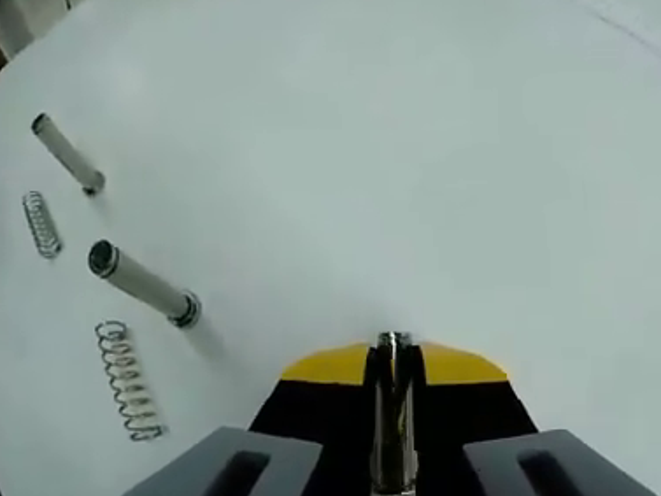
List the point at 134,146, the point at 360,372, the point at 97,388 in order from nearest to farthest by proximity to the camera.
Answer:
the point at 360,372
the point at 97,388
the point at 134,146

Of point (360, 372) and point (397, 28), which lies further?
point (397, 28)

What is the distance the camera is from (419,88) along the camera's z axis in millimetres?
187

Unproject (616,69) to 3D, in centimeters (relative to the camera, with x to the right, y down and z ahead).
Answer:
(19.5, -11.7, 17.7)

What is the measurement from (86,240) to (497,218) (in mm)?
211

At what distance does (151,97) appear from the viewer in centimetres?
21.8

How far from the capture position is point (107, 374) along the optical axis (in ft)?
0.473

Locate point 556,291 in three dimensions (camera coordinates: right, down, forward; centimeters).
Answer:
(9.1, 2.1, 13.1)

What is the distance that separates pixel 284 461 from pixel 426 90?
0.188m

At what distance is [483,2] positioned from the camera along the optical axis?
0.221 m

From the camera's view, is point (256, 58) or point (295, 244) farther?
point (256, 58)

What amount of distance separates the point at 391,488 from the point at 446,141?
0.500 feet

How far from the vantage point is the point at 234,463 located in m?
0.063

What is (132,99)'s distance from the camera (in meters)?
0.222

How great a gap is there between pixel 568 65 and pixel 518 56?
0.037 meters

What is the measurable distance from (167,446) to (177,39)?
27.7cm

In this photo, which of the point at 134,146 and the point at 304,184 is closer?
the point at 304,184

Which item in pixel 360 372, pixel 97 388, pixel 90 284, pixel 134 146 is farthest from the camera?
pixel 134 146

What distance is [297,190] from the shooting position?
0.557 ft

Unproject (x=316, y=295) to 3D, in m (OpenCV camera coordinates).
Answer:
(-0.006, 0.019, 0.148)

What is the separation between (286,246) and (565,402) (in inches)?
5.13

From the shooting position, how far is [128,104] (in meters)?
0.220

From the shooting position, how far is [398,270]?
147 millimetres
